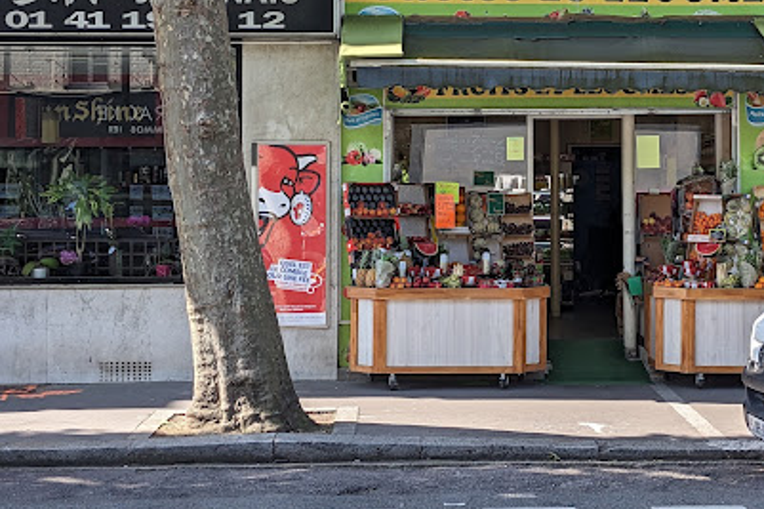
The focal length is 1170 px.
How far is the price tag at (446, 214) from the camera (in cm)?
1134.4
